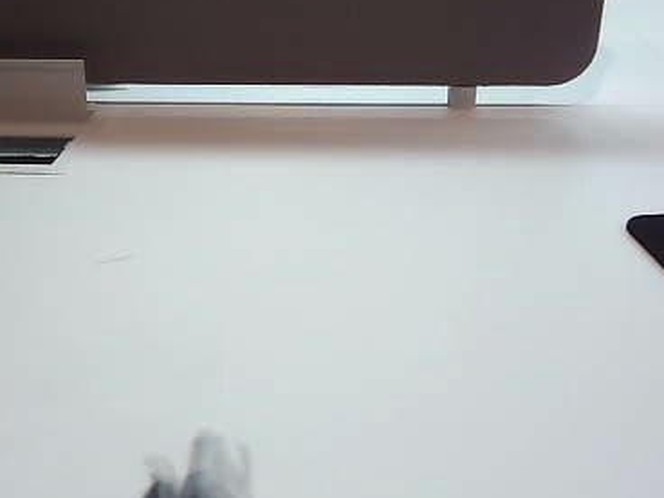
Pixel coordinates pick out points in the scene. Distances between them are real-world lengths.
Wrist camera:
Input: how far away is pixel (558, 119) from pixel (215, 358)
Output: My estimate is 40.7 centimetres.
Input: Could you estimate how far pixel (558, 119) is from the camera?
Output: I'd say 69.0 centimetres.
Input: Is the separation between pixel (659, 80) and the camera under 150 centimetres? (Y/N)
Output: Y
Input: what's the real distance pixel (181, 399) to pixel (659, 80)
Output: It's about 58.9 centimetres.
